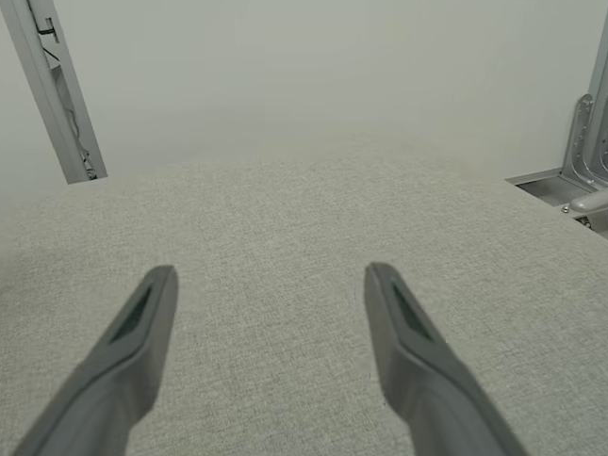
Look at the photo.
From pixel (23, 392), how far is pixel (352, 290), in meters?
0.190 m
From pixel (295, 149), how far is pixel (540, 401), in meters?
0.345 m
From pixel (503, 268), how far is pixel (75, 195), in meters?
0.375 m
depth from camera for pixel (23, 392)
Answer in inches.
9.1 in
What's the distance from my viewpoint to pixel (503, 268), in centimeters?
30.6 cm
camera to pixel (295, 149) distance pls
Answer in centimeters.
50.2 cm
